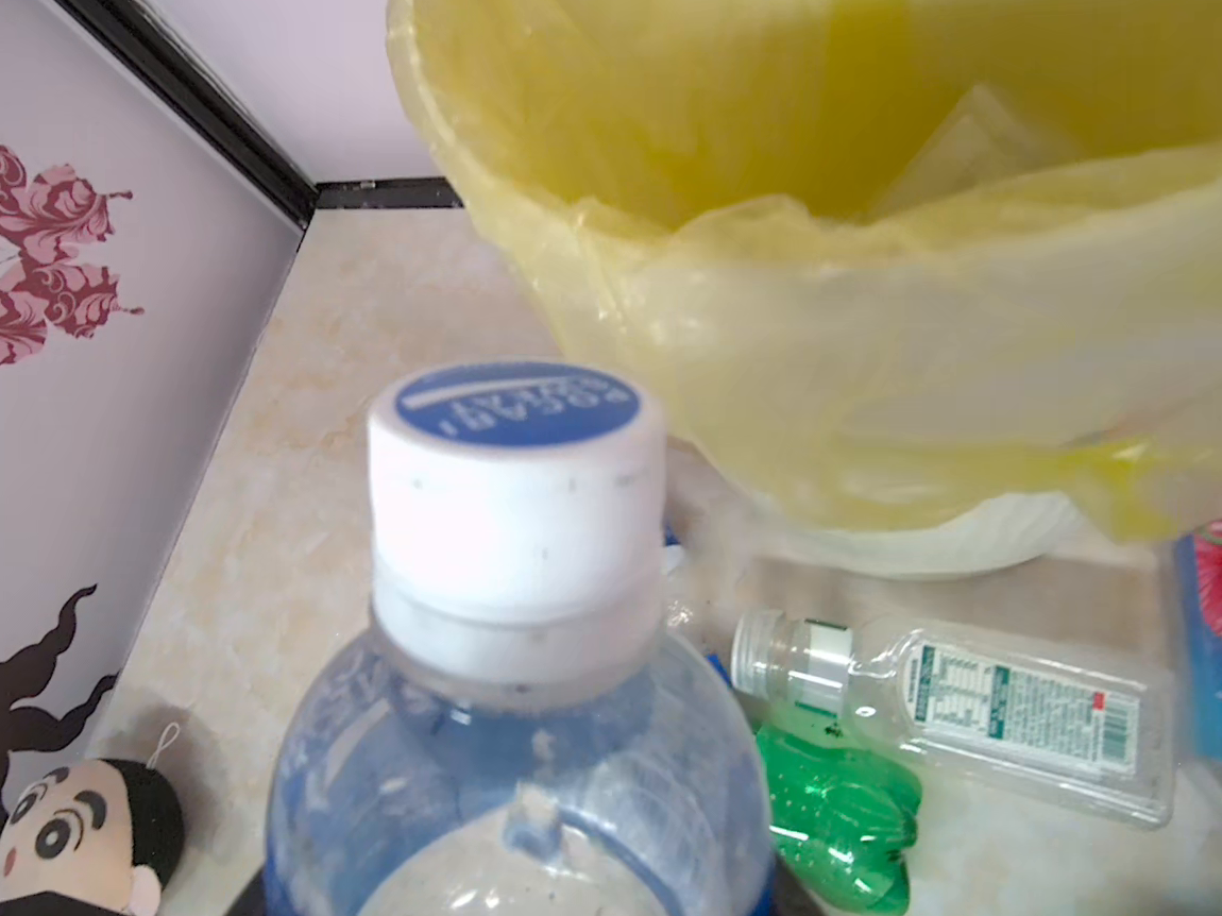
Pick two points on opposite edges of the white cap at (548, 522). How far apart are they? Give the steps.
True size: about 2.7 cm
Endpoints: (373, 522), (661, 522)
Apparent size = 661 - 373 = 288 px
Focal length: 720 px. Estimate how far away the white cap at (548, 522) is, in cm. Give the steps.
Depth = focal length * true size / apparent size = 720 * 2.7 / 288 = 6.8 cm
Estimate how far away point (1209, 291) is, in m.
0.108
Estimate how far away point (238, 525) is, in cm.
59.5
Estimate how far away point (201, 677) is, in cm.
55.8
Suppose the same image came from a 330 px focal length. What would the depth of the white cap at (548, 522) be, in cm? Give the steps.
Depth = focal length * true size / apparent size = 330 * 2.7 / 288 = 3.1 cm
